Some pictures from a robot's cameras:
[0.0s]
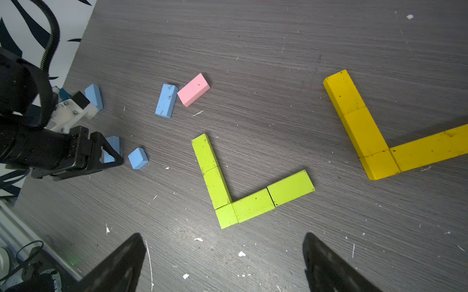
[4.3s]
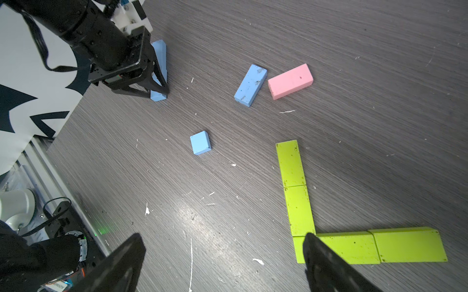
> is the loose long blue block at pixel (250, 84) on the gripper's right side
yes
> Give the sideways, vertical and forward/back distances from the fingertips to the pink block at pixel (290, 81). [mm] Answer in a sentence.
Shift 95 millimeters right, 60 millimeters up and 204 millimeters forward.
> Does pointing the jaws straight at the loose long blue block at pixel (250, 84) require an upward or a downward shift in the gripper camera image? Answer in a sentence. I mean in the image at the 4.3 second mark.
Camera frame says up.
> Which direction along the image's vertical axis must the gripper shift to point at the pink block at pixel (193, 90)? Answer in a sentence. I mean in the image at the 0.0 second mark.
Move the hand up.
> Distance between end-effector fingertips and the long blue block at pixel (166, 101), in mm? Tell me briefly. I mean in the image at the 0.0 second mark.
Around 298 millimeters, I'd say.
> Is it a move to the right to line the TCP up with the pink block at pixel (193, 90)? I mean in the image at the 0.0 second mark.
no
